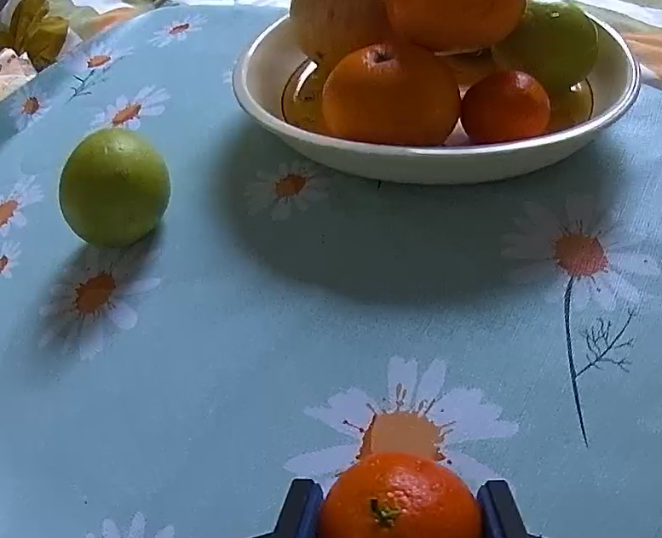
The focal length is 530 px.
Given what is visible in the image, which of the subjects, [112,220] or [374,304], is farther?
[112,220]

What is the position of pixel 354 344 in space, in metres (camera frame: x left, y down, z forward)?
(-0.008, 0.026, 0.179)

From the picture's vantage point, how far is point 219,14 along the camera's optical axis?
16.05 inches

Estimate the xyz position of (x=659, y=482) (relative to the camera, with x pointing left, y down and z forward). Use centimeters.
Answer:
(-10.0, 6.2, 12.7)

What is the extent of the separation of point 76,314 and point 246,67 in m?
0.14

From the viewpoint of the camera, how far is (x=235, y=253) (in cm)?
21.8

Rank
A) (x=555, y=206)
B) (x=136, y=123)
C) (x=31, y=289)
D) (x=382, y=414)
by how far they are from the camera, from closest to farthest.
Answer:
(x=382, y=414), (x=555, y=206), (x=31, y=289), (x=136, y=123)

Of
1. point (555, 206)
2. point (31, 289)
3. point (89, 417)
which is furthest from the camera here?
point (31, 289)

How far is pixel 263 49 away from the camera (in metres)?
0.27

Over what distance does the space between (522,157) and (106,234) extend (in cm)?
17.2

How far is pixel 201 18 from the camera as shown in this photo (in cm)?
41.0

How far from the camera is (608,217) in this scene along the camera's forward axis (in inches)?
7.69

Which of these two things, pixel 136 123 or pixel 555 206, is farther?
pixel 136 123

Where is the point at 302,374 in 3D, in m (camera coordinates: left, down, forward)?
(0.010, 0.036, 0.175)

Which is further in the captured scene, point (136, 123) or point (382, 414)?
point (136, 123)

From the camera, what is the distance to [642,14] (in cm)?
68.4

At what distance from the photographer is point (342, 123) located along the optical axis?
20.7 centimetres

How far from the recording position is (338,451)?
6.09 inches

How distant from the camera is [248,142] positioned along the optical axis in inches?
10.52

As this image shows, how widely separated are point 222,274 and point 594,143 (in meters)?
0.18

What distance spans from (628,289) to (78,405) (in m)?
0.22

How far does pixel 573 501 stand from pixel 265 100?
0.22 meters
